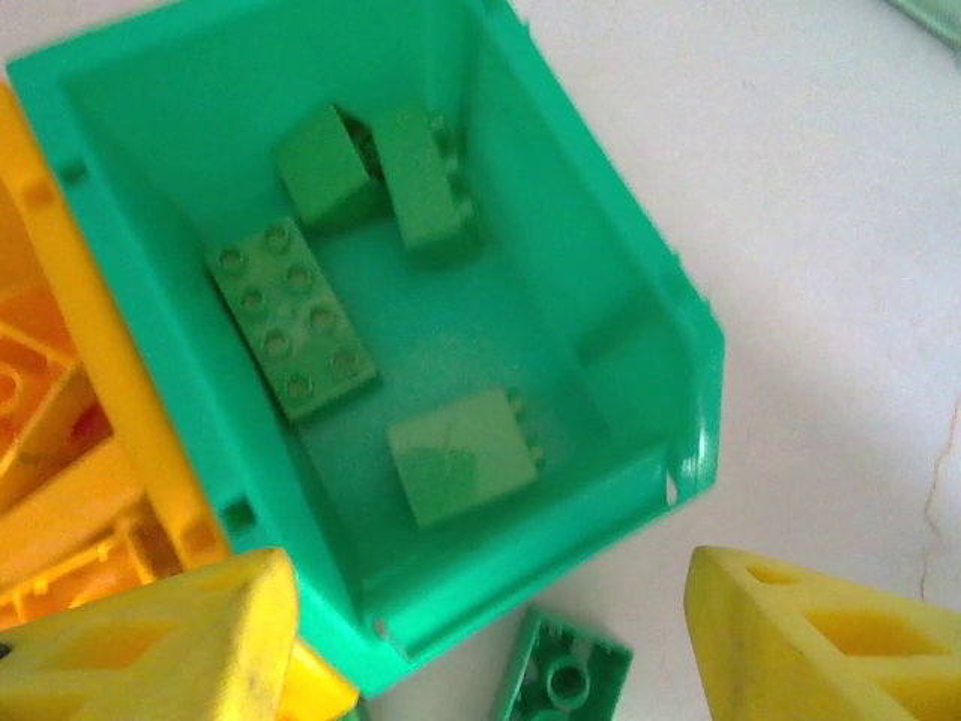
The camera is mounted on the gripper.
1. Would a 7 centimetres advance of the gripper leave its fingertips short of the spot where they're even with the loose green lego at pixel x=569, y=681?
no
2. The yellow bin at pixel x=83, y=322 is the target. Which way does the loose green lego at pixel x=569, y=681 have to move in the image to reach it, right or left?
left
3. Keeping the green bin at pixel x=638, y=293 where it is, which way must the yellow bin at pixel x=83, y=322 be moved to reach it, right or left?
right
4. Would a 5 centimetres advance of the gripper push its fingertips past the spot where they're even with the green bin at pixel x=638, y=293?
no
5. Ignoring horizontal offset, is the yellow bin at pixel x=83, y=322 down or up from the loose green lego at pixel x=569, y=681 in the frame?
up
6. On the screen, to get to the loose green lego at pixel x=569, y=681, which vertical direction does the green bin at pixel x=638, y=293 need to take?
down
